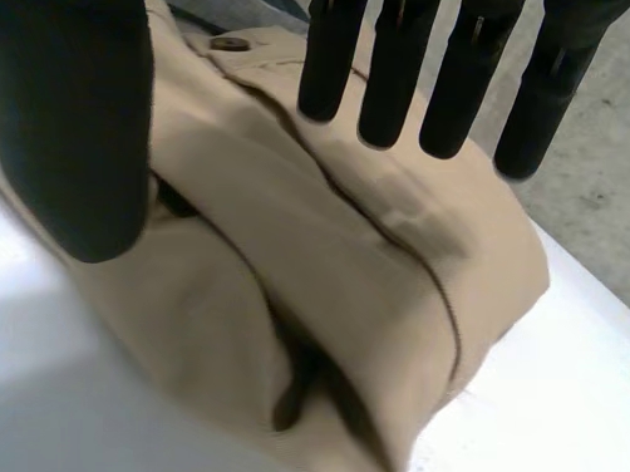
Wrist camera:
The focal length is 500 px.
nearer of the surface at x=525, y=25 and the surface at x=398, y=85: the surface at x=398, y=85
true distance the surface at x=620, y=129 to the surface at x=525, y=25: 186 mm
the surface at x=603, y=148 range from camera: 608 mm
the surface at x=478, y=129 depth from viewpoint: 697 mm
